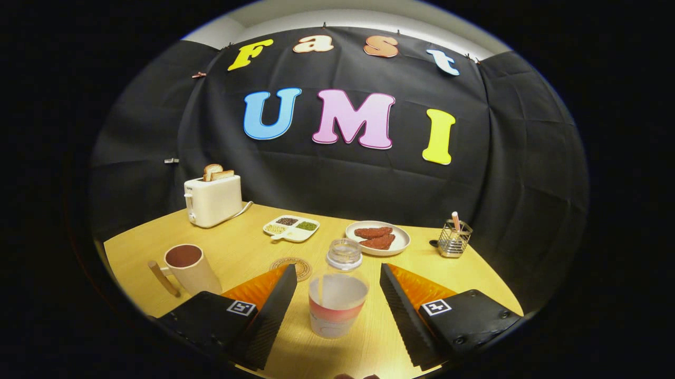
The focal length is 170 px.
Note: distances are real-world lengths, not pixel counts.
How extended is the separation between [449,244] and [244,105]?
3.499 ft

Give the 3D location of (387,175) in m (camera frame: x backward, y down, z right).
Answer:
(-0.699, -0.103, 0.193)

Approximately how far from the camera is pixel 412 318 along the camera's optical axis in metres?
0.061

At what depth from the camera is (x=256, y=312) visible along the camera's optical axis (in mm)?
62

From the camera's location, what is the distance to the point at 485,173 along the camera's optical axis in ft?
2.143

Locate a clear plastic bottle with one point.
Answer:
(338, 295)

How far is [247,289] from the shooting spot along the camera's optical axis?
88 millimetres

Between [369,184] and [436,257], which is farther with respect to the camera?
[369,184]

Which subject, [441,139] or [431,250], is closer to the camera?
[431,250]

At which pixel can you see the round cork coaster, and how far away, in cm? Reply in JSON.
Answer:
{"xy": [300, 266], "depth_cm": 31.9}

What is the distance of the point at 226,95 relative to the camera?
640 mm

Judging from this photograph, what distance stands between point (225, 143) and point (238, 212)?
463mm

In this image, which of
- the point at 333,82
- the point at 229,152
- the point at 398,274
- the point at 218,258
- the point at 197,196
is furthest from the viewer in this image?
the point at 229,152

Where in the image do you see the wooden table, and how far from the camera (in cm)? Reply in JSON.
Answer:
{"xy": [464, 276], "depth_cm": 29.2}

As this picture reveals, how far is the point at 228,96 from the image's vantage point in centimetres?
64.1

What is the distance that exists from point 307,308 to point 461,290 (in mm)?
313

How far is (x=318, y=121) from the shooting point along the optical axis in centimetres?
66.3

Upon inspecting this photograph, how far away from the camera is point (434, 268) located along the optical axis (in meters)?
0.339

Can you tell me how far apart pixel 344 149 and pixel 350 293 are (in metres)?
0.646

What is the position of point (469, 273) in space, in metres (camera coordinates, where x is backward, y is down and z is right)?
(-0.299, 0.221, 0.319)

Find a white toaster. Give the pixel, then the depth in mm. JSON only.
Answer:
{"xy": [213, 200], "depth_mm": 428}

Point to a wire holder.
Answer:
(454, 238)

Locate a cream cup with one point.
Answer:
(190,268)
